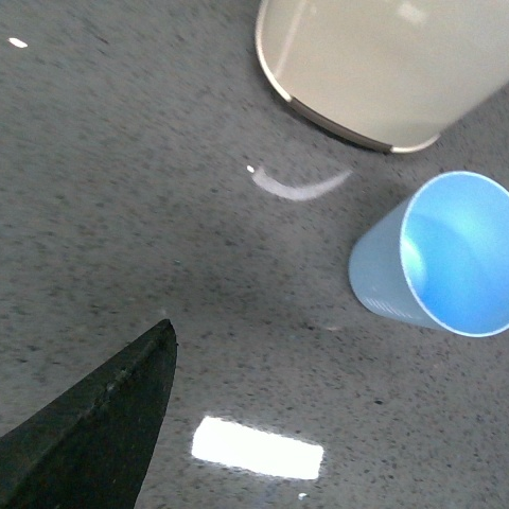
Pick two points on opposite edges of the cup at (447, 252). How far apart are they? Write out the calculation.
Physical span ≈ 7.8 cm
Edges: (430, 327), (466, 172)
Span in the image = sqrt((466 - 430)^2 + (327 - 172)^2) = 159 px
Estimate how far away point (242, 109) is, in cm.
26.2
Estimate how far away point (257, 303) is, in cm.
24.5
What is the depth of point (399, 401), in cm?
26.4
